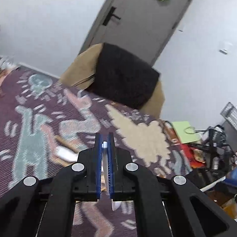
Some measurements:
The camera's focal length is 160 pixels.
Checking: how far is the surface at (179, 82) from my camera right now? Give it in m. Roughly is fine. Around 1.38 m.
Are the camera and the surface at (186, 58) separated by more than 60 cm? yes
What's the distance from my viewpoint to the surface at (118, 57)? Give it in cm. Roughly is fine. The camera is 64 cm from the surface at (118, 57).
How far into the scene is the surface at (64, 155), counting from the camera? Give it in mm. About 306 mm.
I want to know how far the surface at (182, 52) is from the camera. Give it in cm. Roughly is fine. The depth is 141 cm.
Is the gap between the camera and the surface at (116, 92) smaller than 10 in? no
